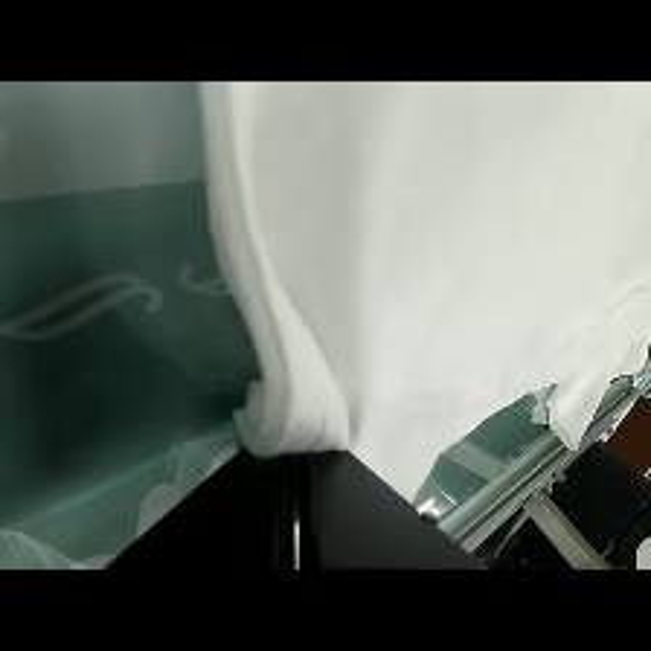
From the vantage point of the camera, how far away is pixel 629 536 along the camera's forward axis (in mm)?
595

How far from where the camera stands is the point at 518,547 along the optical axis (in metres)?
0.602

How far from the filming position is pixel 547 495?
583 millimetres

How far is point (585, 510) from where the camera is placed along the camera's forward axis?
59.8cm

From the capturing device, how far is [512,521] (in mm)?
556

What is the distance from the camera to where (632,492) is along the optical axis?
2.024 ft

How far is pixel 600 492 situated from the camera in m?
0.612
